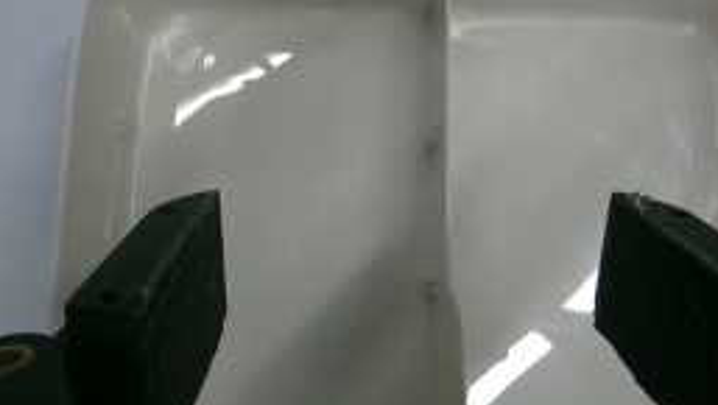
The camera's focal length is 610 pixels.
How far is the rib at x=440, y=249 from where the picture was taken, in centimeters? About 16.3 centimeters.
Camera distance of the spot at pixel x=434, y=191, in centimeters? About 16.5 centimeters.
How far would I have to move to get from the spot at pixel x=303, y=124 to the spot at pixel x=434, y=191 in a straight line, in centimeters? About 4.0 centimeters.
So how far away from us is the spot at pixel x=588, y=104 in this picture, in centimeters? About 16.7 centimeters.
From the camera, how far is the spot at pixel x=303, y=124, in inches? About 6.6 inches.
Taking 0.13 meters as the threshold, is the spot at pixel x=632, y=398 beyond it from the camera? Yep.
